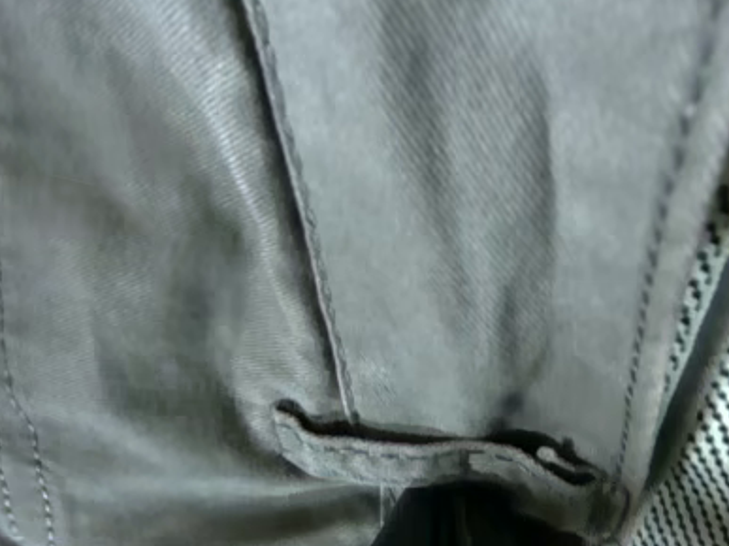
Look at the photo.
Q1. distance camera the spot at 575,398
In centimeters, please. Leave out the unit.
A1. 8.5

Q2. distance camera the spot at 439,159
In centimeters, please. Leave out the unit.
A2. 7.7

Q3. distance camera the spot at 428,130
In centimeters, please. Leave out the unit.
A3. 7.6

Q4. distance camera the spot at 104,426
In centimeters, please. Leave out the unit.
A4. 12.3

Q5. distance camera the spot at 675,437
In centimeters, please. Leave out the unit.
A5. 8.1

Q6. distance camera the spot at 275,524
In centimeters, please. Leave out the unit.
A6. 12.2

